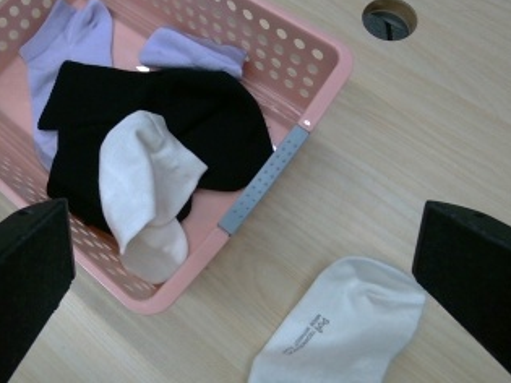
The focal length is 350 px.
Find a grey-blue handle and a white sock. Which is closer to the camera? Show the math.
Grey-blue handle: at (253, 192), depth: about 20.5 cm
White sock: at (339, 338), depth: about 25.3 cm
Compare the depths: 20.5 < 25.3
Answer: grey-blue handle
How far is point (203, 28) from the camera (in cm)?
30.7
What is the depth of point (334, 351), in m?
0.25
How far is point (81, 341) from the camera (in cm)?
26.8
